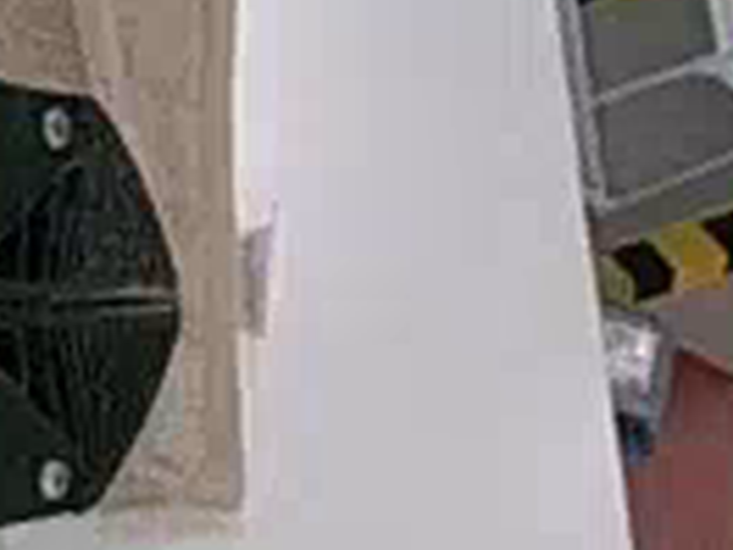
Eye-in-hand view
[INFO] sensor-to-surface at (258, 80) distance (cm): 32
[INFO] the surface at (480, 108) distance to camera (cm): 41
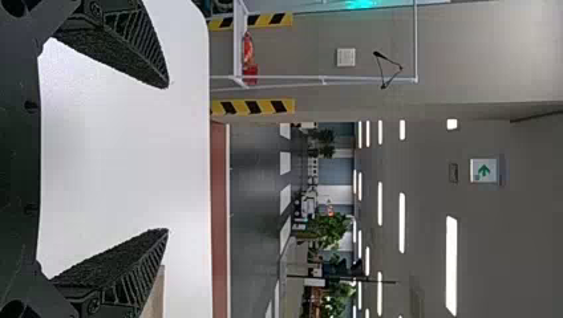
[INFO] sensor-to-surface at (372, 168) distance (cm): 868
[INFO] the surface at (404, 58) distance to camera (cm): 196
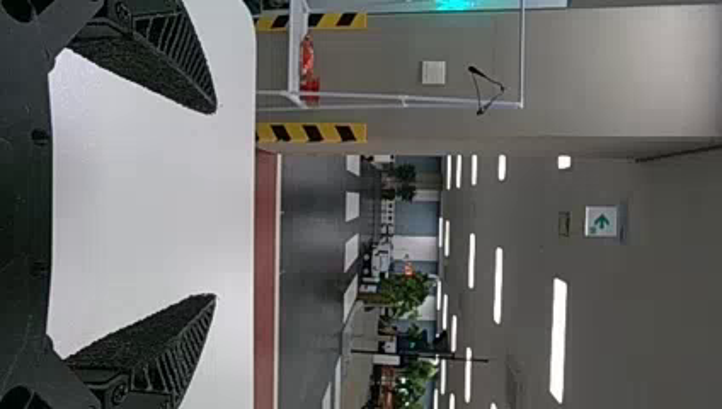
[INFO] sensor-to-green-arrow sign located at (601, 222) distance (cm): 280
[INFO] the surface at (201, 380) distance to camera (cm): 39
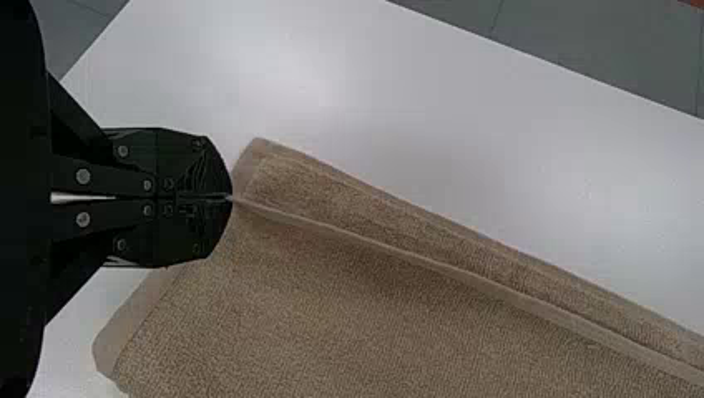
[INFO] sensor-to-towel located at (332, 305) distance (cm): 23
[INFO] the surface at (298, 20) distance to camera (cm): 30
